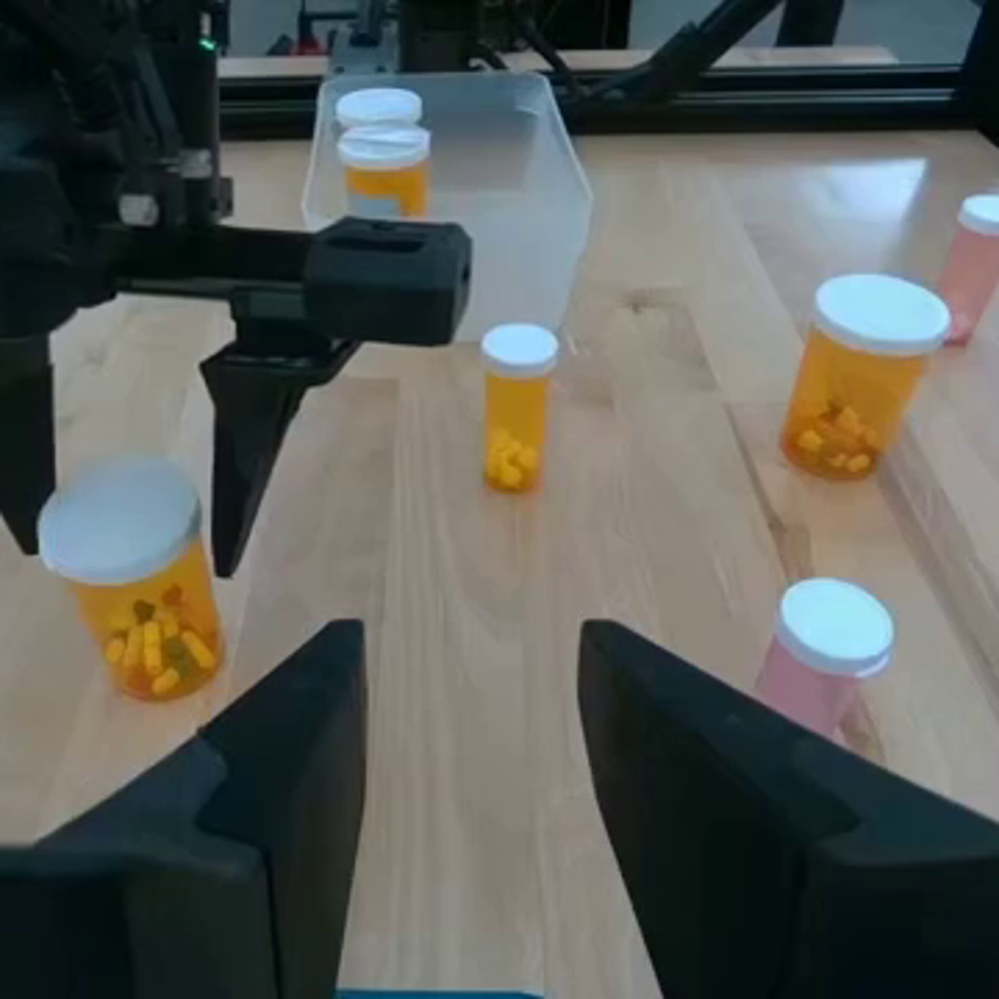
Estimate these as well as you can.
Is the medicine bottle at [145, 575] to the gripper's left or to its right? Answer: Left
How far does the hand have to reach forward to get level with the medicine bottle at [145, 575] (inches)? Answer: 4.9 in
